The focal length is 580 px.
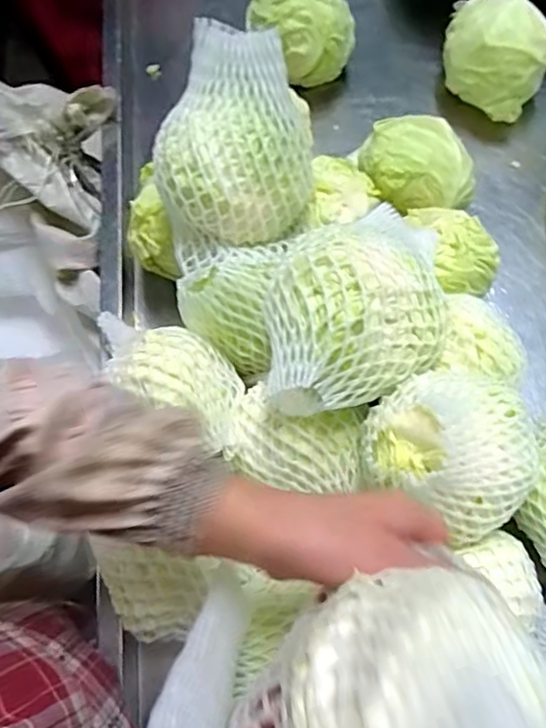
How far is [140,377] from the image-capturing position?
0.451 metres

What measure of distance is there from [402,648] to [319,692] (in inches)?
1.56

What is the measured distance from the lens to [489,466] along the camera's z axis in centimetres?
37.2

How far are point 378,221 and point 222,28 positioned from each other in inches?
7.09

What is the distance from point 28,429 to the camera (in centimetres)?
28.9

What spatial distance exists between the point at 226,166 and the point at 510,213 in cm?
35.5

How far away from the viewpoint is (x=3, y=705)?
22.7 cm

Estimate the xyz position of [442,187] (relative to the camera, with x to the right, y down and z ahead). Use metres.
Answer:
(0.170, -0.165, 0.569)

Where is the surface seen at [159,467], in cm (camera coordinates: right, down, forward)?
(-5.6, 5.7, 29.8)

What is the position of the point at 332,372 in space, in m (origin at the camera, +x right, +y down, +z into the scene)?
(0.043, 0.011, 0.392)

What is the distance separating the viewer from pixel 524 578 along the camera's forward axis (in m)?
0.399

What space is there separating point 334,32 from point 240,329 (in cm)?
37.3

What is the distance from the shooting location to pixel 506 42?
0.613 metres

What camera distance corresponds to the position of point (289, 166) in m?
0.469

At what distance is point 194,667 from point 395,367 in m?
0.236

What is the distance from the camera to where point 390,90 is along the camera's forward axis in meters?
0.710

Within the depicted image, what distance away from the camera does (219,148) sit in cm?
45.8

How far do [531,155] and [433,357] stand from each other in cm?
38.5
